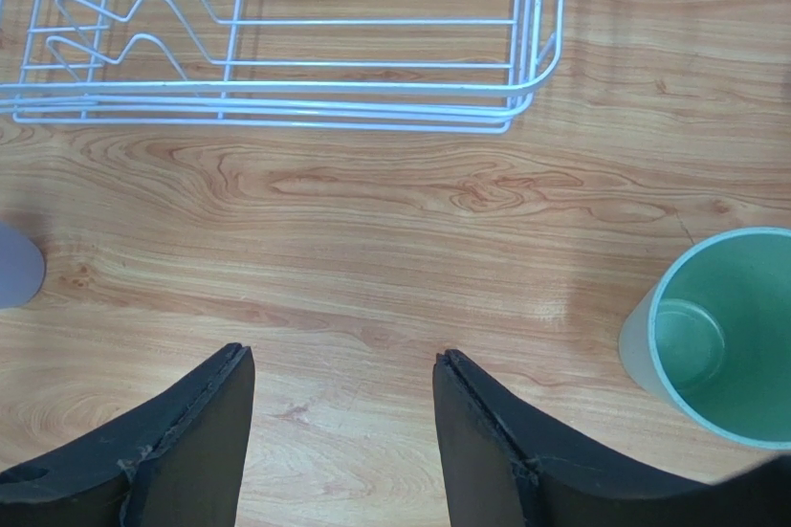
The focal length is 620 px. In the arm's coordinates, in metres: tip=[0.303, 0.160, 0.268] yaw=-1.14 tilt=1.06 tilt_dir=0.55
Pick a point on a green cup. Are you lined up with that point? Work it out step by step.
Green cup: pixel (773, 335)
Going straight down, the gripper lands at: (428, 379)
Offset right in the image ≈ 0.179 m
Offset up in the image ≈ 0.019 m
Image right, in the arm's axes = (cos(yaw), sin(yaw)) = (cos(-1.14), sin(-1.14)) = (0.418, -0.909)
Image up, in the arm's axes = (-sin(yaw), cos(yaw)) = (0.909, 0.418)
Move = offset right · image right + offset up · image up = 0.179 · (0.418, -0.909) + 0.019 · (0.909, 0.418) = (0.092, -0.155) m
New position = tip + move = (0.303, 0.160) + (0.092, -0.155) = (0.395, 0.005) m
Distance to move = √(0.092² + (-0.155)²) = 0.180 m
Lined up (within 0.02 m)? 0.180 ≥ 0.02, so no
